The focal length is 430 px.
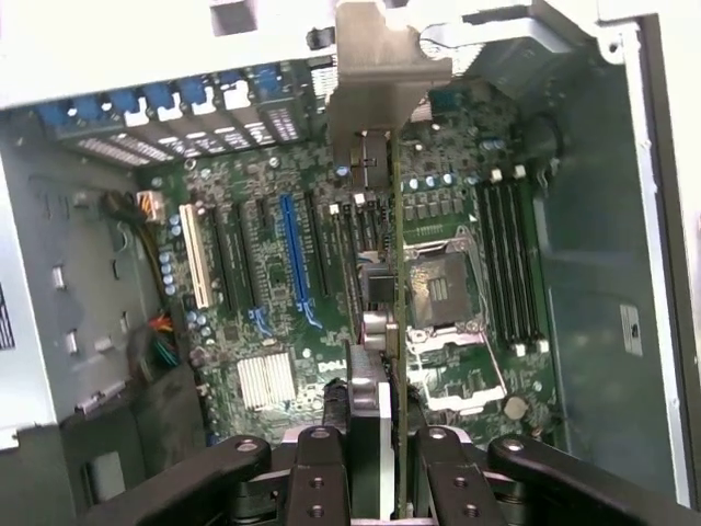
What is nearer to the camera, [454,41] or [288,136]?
[454,41]

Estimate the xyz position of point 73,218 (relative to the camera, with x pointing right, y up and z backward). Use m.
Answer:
(-0.174, 0.031, -0.270)

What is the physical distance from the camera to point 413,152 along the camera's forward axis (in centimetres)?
36.4

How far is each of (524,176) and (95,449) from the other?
0.359 metres

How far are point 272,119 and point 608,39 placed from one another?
200 millimetres

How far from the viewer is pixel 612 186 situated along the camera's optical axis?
0.817ft

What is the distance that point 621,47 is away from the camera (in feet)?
0.713

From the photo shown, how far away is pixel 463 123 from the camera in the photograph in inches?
14.31

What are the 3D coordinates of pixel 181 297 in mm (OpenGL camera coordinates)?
(-143, -25, -365)

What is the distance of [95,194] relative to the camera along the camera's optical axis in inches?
11.78

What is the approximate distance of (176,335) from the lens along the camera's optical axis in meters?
0.348

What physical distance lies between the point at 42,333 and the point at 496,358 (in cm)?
33.0

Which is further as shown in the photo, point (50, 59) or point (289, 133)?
point (289, 133)

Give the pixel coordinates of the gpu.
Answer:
[387, 328]

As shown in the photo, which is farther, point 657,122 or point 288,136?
point 288,136

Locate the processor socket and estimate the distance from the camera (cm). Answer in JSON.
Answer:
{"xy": [438, 290], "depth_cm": 36.9}

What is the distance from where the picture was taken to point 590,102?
257 mm

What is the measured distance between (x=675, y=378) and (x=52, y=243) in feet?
1.157

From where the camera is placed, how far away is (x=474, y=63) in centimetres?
30.0
